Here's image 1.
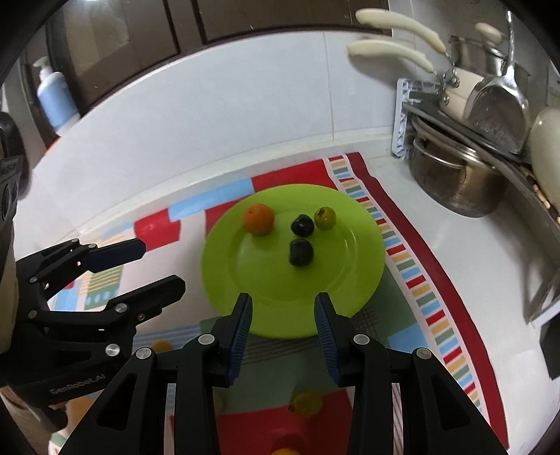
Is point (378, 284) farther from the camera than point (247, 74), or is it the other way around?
point (247, 74)
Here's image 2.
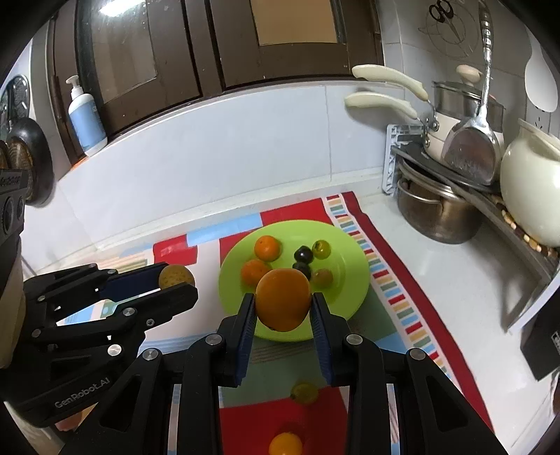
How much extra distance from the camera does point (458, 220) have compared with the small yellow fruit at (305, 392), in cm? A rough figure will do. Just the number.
10
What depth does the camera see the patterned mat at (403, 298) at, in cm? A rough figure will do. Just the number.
26
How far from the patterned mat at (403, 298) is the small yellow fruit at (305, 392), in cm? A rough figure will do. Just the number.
18
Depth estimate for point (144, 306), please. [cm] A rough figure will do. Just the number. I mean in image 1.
10
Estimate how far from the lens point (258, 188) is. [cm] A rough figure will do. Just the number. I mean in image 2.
41
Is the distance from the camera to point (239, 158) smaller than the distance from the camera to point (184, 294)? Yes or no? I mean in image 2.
No
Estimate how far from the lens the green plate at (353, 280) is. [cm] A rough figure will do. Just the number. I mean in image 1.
21
